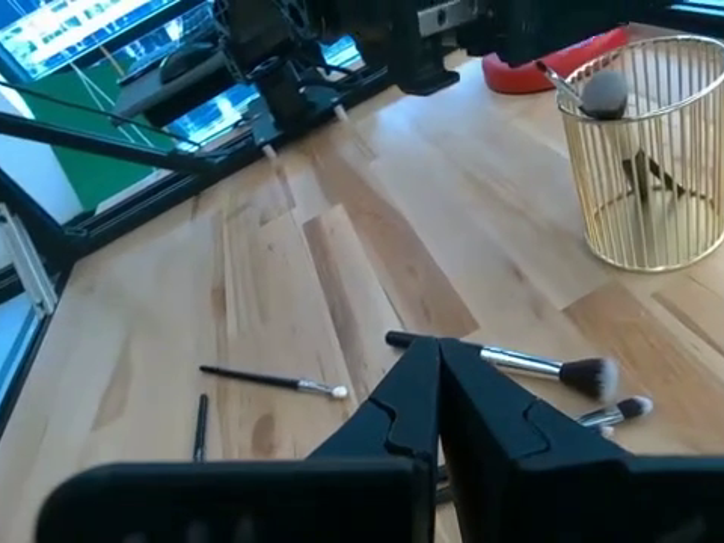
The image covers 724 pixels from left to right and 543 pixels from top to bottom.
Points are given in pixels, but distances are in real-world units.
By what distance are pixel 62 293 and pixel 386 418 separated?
0.669m

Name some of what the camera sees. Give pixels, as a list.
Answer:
- wire cup [655,151]

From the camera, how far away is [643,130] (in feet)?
0.706

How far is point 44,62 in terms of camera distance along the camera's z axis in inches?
115.62

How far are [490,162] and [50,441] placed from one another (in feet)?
1.418

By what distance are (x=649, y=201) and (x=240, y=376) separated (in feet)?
0.942

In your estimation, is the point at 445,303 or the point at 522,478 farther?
the point at 445,303

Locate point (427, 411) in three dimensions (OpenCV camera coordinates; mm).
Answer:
(10, 20, 70)

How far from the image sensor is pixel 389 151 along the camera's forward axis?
1.710 ft

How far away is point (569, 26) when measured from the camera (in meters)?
0.211

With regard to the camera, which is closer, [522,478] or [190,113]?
[522,478]

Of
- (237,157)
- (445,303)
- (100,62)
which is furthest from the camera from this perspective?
(100,62)

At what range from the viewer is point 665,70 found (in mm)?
250

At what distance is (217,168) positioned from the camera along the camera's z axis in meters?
0.663

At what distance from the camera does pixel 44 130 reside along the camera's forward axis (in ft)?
1.919

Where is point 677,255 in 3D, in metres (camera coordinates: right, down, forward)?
(0.177, -0.009, 0.260)

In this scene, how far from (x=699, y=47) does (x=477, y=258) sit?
0.573 feet

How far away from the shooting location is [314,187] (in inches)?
21.06
